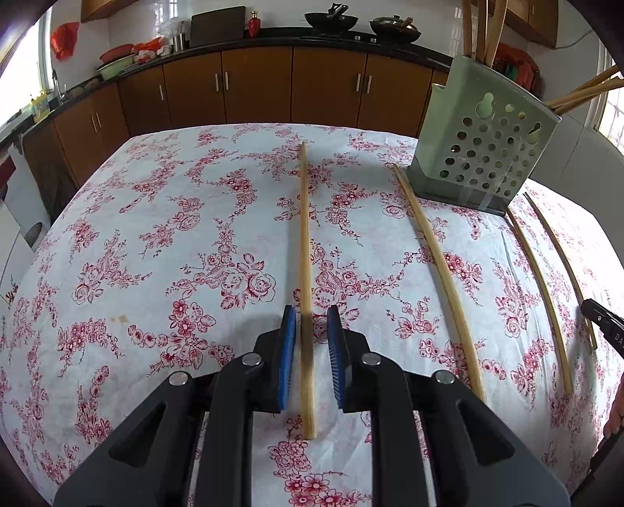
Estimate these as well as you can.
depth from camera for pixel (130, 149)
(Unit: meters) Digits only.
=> 0.258
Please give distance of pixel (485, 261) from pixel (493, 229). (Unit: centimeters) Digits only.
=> 5.8
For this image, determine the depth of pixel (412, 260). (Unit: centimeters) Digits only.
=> 16.0
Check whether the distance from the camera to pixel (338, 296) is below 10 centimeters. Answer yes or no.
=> No
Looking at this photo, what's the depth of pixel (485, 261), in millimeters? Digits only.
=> 165
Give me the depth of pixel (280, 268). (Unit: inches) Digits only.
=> 5.9
